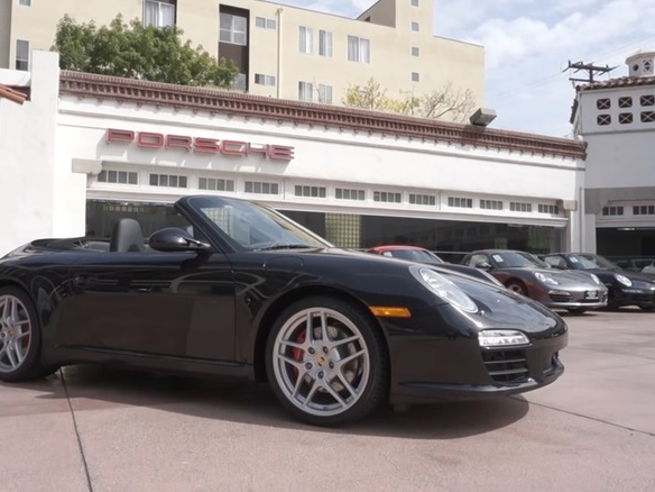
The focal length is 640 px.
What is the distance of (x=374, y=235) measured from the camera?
17147 millimetres

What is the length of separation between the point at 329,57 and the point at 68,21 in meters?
14.6

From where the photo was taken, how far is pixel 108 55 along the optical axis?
2537 centimetres

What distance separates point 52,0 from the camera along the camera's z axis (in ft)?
99.1

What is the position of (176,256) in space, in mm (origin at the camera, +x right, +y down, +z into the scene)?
(-942, 67, 3960)

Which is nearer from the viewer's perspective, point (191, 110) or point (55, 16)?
point (191, 110)

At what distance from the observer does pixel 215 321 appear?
12.2 ft

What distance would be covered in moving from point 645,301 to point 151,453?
38.2 ft

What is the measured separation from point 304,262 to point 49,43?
1229 inches

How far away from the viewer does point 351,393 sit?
3.41 meters

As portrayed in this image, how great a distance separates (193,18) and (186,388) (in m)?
31.8

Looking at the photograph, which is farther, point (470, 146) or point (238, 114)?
point (470, 146)

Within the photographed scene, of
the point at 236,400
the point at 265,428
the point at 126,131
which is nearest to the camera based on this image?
the point at 265,428

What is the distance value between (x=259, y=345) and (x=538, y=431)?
1.60 meters

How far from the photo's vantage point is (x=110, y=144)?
546 inches

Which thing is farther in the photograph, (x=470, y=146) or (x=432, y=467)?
(x=470, y=146)

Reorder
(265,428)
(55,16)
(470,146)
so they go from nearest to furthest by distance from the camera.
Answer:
1. (265,428)
2. (470,146)
3. (55,16)

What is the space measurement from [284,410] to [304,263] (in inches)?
35.7

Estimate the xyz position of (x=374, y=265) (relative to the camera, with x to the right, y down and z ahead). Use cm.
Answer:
(25, 11, 352)

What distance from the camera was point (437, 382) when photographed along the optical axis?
3.28 m

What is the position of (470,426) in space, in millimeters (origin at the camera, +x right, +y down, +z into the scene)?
(788, 996, 3601)

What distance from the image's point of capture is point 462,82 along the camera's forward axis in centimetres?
4236

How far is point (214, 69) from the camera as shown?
27498mm
